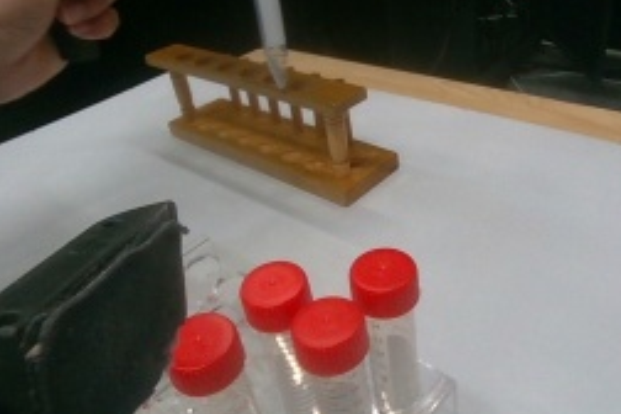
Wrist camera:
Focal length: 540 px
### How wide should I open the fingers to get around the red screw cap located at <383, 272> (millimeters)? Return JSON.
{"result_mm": 20}

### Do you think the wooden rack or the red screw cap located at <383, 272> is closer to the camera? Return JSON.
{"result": "red screw cap"}

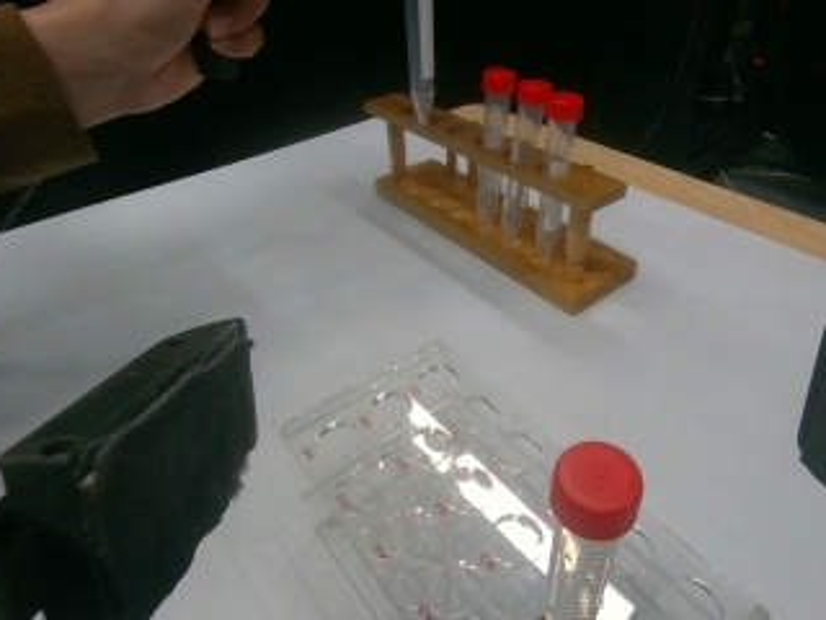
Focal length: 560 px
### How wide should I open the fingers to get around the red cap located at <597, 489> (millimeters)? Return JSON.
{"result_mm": 20}

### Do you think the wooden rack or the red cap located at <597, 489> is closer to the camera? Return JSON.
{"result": "red cap"}

